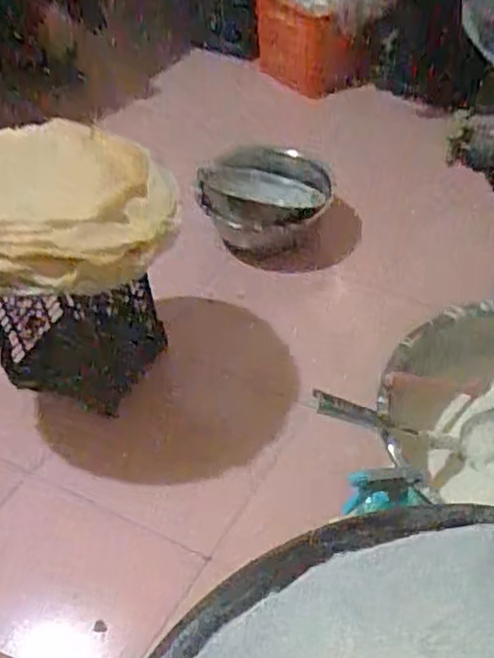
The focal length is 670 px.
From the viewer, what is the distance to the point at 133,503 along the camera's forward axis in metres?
1.452

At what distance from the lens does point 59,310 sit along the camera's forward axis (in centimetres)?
159.3

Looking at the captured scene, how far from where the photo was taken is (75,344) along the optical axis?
5.309 ft

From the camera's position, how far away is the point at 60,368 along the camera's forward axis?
163.8 centimetres

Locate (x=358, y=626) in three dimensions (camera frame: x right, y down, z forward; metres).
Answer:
(0.078, 0.209, 0.435)

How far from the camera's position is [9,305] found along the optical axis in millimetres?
1595

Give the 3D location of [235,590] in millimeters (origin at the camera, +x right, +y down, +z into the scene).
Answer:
(-10, 192, 467)

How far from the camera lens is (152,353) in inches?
62.49

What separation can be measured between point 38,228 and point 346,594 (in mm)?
923

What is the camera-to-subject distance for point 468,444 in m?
0.812

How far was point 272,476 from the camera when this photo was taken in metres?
1.425

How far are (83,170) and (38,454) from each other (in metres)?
0.648

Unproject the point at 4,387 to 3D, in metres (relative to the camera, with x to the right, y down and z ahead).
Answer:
(-0.555, 0.151, 1.638)

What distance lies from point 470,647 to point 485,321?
19.54 inches

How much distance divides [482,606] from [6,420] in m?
1.372

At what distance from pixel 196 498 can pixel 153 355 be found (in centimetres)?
35.6

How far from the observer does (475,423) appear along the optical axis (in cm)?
82.3

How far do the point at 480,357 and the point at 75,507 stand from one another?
100.0 centimetres
